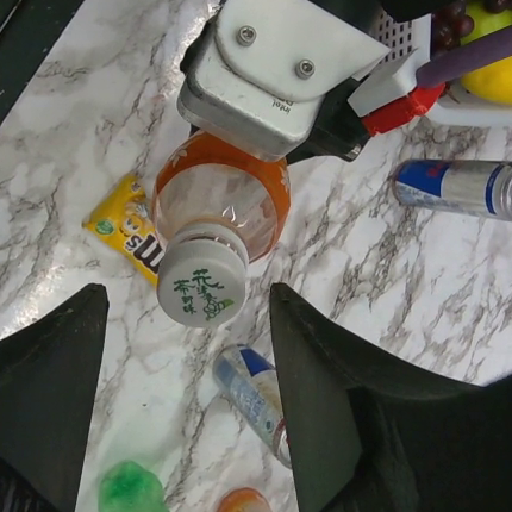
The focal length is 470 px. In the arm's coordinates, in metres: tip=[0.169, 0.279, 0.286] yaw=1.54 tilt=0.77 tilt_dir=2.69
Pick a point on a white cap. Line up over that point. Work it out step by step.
White cap: pixel (204, 267)
Spot straight below the gripper: (181, 291)
Error right in the picture: about 0.006 m
Error up in the picture: about 0.009 m
Picture right, in the arm's axes = (cos(yaw), sin(yaw)) = (cos(1.54), sin(1.54)) = (0.031, 1.000)
Picture up, in the arm's axes = (-sin(yaw), cos(yaw)) = (-1.000, 0.031)
Move = error right * picture right + error up * picture up = 0.006 * (0.031, 1.000) + 0.009 * (-1.000, 0.031) = (-0.009, 0.006) m
Goal = tip + move = (0.169, 0.279) + (-0.009, 0.006) = (0.160, 0.285) m
Distance to move = sqrt((-0.009)^2 + 0.006^2) = 0.011 m
Lined up before moving (within 0.02 m)? 0.011 < 0.02, so yes
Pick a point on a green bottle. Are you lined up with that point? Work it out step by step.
Green bottle: pixel (129, 487)
Spot straight below the gripper: (181, 291)
Error right in the picture: about 0.023 m (as if seen from straight overhead; perspective puts the point's pixel left of the landing spot)
Error up in the picture: about -0.259 m
Picture right, in the arm's axes = (cos(yaw), sin(yaw)) = (cos(1.54), sin(1.54)) = (0.031, 1.000)
Picture up, in the arm's axes = (-sin(yaw), cos(yaw)) = (-1.000, 0.031)
Move = error right * picture right + error up * picture up = 0.023 * (0.031, 1.000) + (-0.259) * (-1.000, 0.031) = (0.260, 0.015) m
Goal = tip + move = (0.169, 0.279) + (0.260, 0.015) = (0.429, 0.294) m
Distance to move = sqrt(0.260^2 + 0.015^2) = 0.260 m
Lined up (within 0.02 m)? 0.260 >= 0.02, so no
